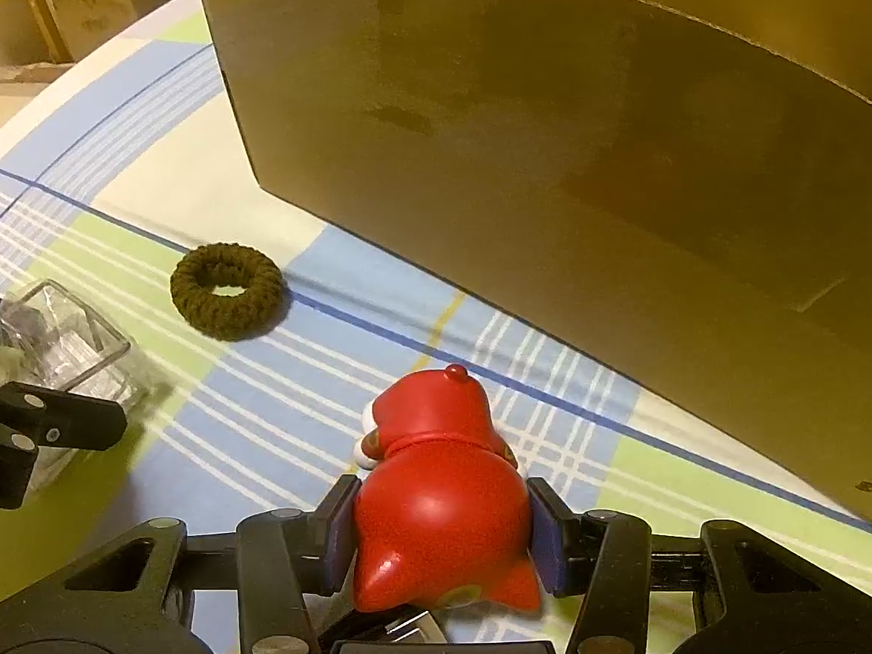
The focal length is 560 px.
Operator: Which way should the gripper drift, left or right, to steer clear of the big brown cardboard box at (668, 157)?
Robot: left
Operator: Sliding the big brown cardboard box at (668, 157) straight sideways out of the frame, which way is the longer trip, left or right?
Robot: left
